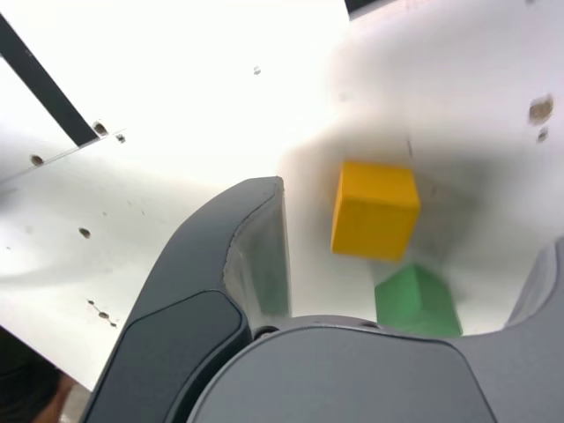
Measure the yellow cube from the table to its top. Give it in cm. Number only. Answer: 4.0
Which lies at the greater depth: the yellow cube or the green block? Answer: green block
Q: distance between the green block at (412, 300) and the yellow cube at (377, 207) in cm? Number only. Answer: 8.7
